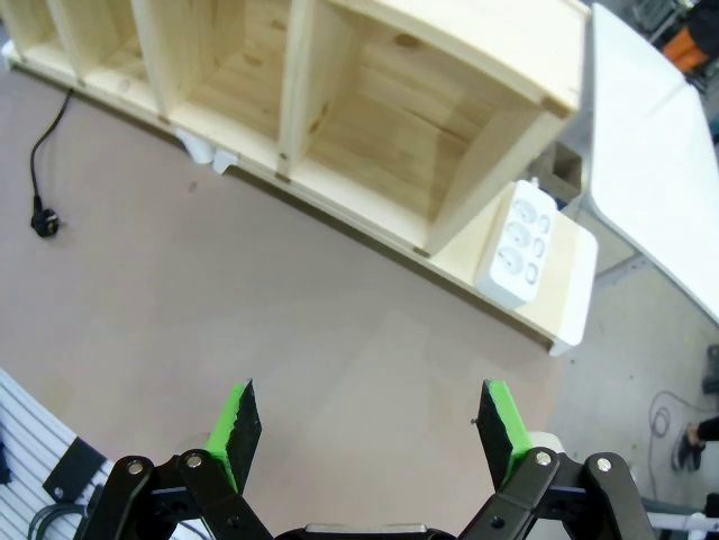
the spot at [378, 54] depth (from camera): 46 centimeters
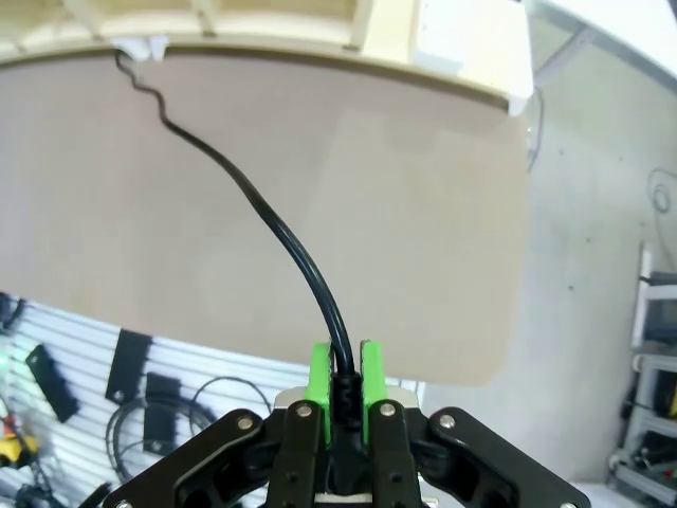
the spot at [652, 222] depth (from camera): 151 centimeters
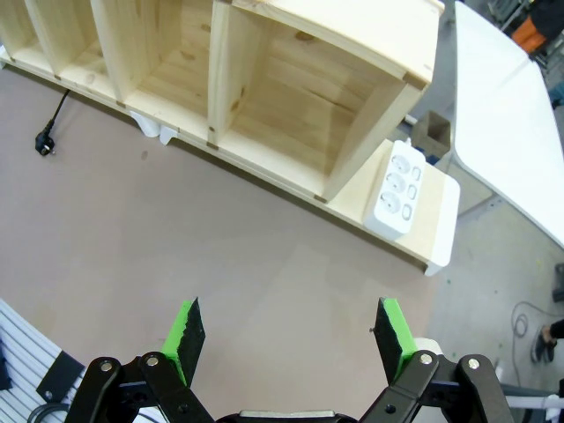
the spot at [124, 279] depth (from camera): 45 centimeters
